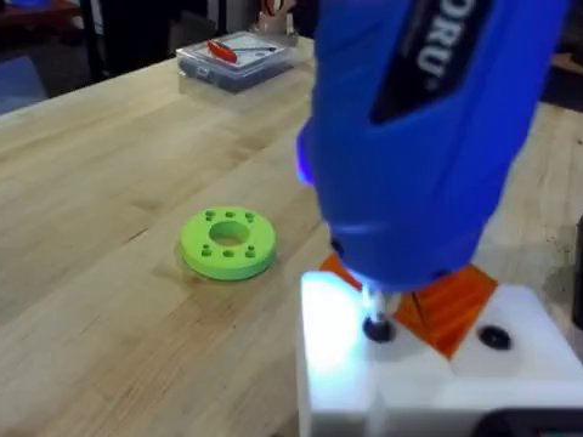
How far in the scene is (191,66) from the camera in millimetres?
744

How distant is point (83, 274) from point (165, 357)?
0.380 feet

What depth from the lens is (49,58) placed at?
294.8cm

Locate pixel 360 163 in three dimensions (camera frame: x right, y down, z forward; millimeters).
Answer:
(16, -13, 106)

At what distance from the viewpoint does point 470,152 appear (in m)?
0.102

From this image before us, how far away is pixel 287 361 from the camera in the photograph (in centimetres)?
33.3

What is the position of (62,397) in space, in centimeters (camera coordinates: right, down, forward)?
(-15.2, 11.9, 28.9)

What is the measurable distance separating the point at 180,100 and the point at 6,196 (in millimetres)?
310

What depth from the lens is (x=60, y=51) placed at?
307.9 cm

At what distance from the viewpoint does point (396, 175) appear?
0.343 feet

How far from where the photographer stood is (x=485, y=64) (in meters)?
0.092

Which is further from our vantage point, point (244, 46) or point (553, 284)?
point (244, 46)

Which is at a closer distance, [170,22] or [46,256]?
[46,256]

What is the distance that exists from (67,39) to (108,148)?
340.9 cm

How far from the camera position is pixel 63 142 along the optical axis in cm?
54.8

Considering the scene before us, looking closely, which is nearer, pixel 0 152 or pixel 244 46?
pixel 0 152

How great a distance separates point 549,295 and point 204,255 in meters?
0.327
